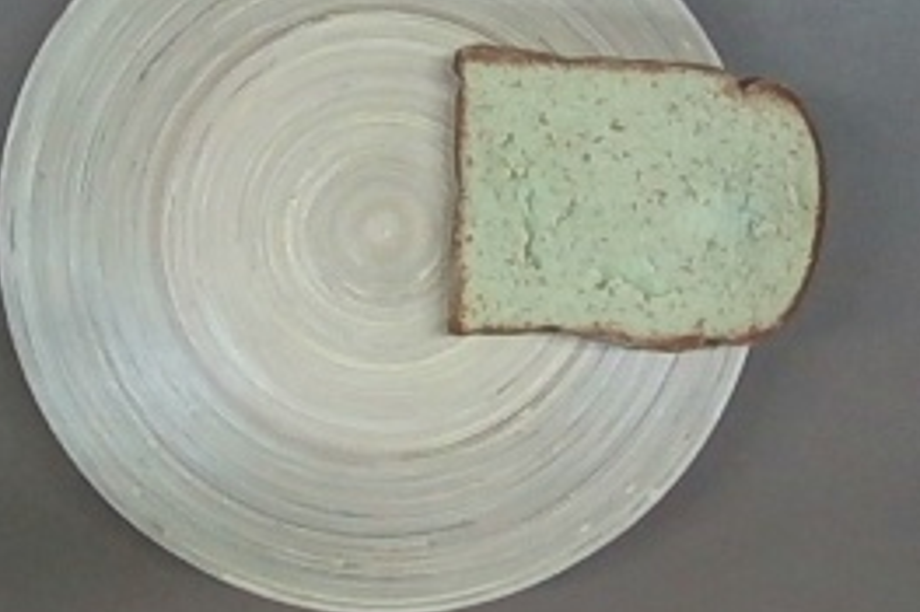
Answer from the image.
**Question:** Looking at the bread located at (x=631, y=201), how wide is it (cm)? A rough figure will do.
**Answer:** 14 cm.

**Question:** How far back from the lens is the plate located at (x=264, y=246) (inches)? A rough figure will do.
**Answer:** 22 in.

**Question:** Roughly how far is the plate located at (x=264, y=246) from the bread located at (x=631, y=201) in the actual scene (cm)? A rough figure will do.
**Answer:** 15 cm.

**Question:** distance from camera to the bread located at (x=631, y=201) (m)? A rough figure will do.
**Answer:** 0.52 m.

